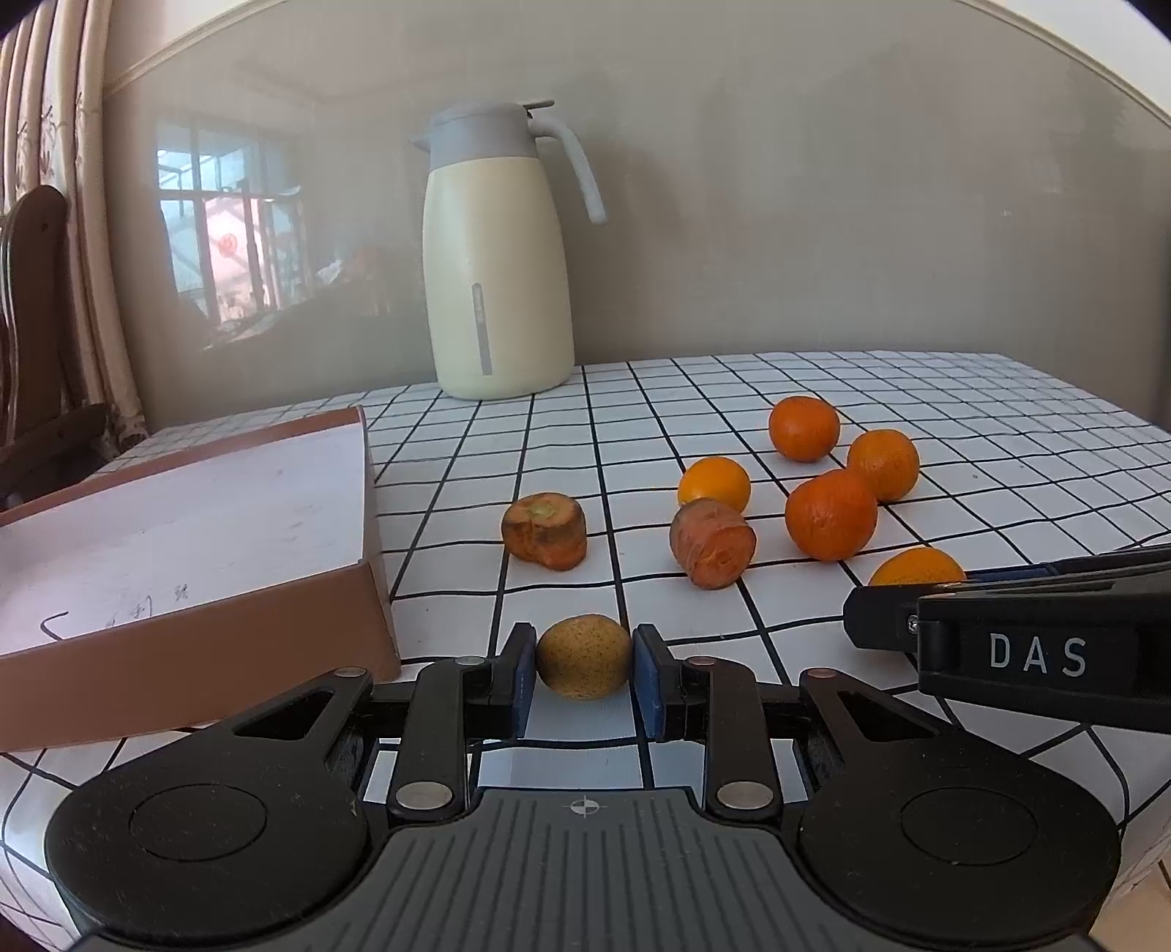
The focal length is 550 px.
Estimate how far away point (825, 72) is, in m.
0.443
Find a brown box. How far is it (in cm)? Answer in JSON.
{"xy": [220, 513], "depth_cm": 29.6}
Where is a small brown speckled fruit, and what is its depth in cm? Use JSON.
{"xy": [584, 656], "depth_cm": 13.8}
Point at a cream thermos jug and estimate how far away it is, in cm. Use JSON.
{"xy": [498, 257], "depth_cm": 42.0}
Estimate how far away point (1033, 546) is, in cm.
19.5
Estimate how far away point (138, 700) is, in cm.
13.2
